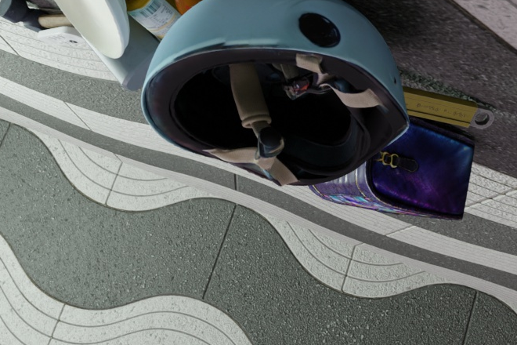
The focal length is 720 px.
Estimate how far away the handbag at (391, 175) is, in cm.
104.0
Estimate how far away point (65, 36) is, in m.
1.099
